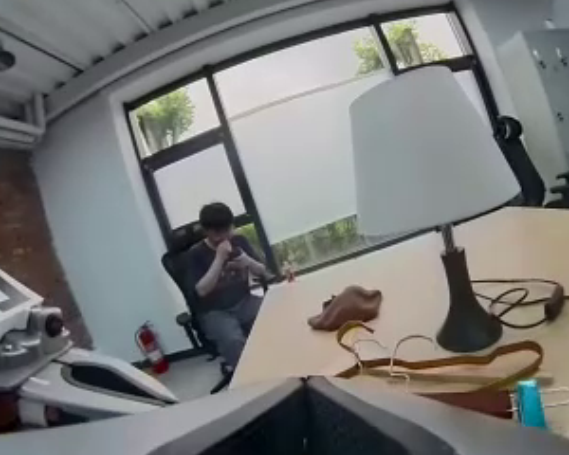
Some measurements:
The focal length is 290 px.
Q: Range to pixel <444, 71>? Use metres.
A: 0.27 m.
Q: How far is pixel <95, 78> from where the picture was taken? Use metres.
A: 2.23 m.
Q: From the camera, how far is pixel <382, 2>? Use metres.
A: 2.17 m.
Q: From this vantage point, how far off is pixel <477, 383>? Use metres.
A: 0.26 m.
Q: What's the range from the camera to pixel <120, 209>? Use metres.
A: 2.45 m.
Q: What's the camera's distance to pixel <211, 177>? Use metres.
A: 2.65 m.
